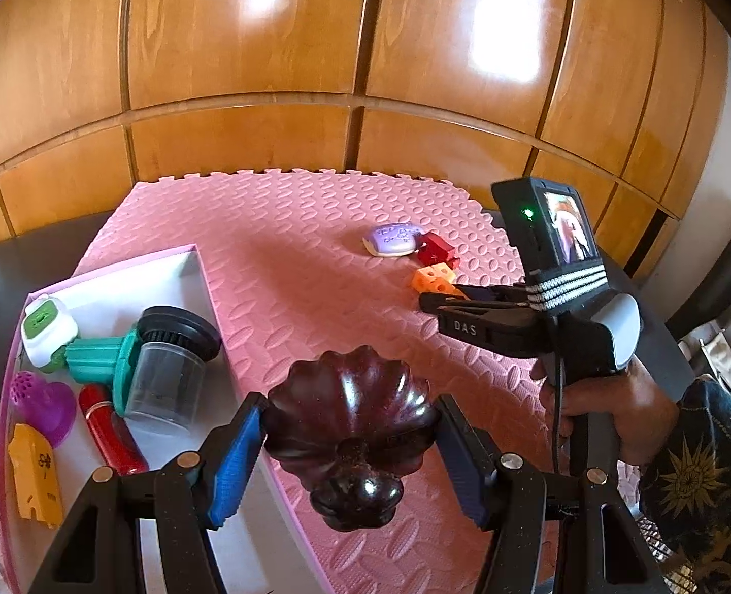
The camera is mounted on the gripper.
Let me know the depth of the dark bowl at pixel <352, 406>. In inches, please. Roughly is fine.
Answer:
4 in
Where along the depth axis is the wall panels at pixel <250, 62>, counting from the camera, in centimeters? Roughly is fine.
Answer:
34 cm
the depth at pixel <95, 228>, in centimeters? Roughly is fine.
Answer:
34 cm
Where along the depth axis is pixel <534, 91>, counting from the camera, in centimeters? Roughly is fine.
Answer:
46 cm
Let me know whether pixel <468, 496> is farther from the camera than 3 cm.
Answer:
yes
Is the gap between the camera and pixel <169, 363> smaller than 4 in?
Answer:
no
